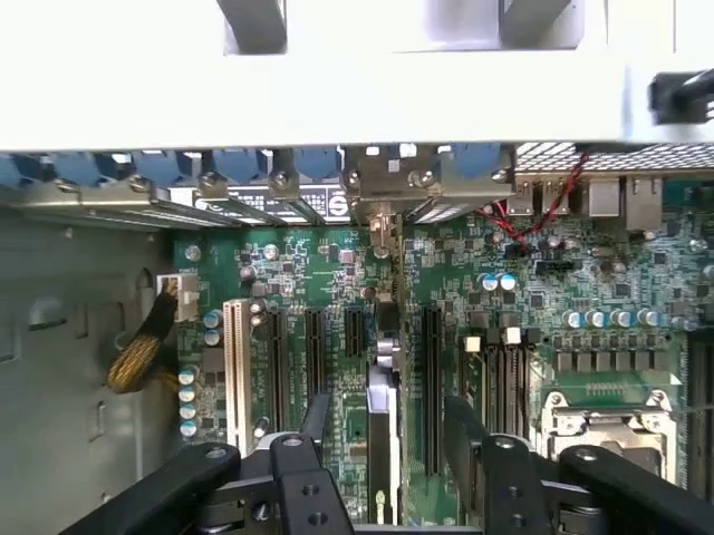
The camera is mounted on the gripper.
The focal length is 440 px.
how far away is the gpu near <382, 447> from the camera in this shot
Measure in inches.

approximately 6 in

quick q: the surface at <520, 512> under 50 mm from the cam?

no

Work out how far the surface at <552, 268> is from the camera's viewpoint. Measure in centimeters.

approximately 23 cm

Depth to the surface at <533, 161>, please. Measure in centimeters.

approximately 17 cm

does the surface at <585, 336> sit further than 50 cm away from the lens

no

